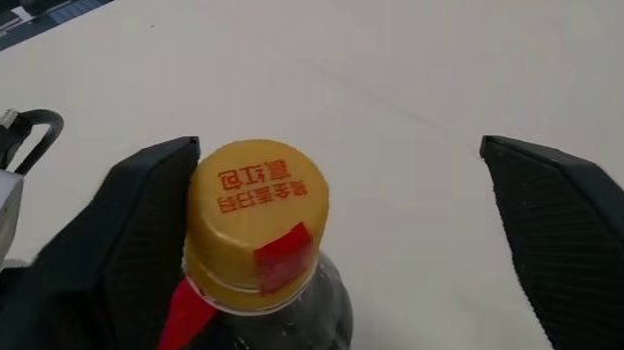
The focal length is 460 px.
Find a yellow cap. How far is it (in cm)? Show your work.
Position in the image: (258, 194)
Edges: (251, 310), (262, 140)
Size in the image = sqrt((262 - 251)^2 + (310 - 140)^2) = 170 px
True size ≈ 3.6 cm
Depth = focal length * true size / size in the image = 460 * 3.6 / 170 = 9.7 cm
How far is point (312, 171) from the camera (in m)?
0.098
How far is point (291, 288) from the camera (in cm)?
9.7
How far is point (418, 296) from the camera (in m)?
0.226
